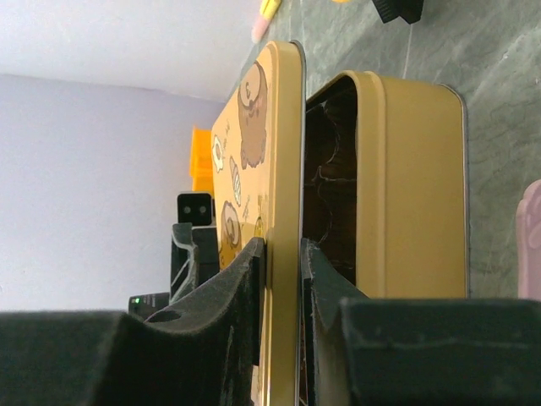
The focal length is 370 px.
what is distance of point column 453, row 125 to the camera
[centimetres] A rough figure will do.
Approximately 16 centimetres.
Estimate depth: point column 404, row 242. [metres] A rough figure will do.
Approximately 0.15 metres.
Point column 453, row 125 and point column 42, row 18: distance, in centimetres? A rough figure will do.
Approximately 65 centimetres.
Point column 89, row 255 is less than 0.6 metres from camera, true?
Nope.
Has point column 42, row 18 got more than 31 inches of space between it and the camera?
Nope.
